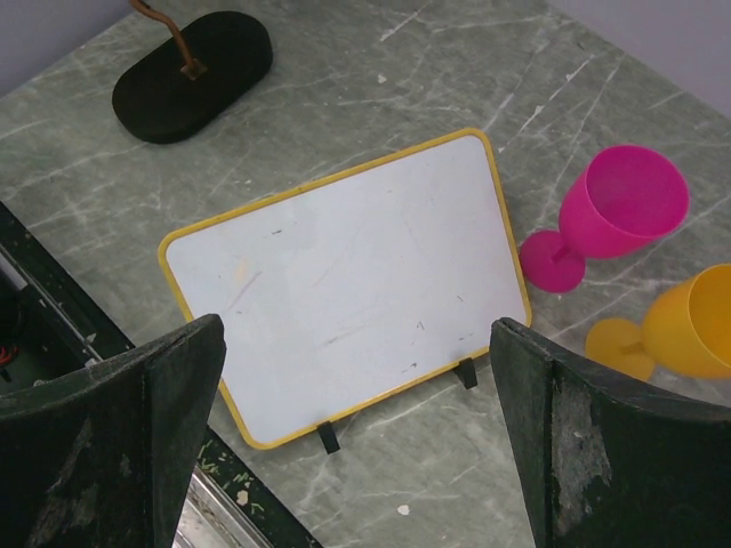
Which direction, left or right, would a camera pan that heads away from the pink plastic goblet?
Left.

Which side edge, right or left, could the pink plastic goblet reach only after the longer sideways trip?
Left.

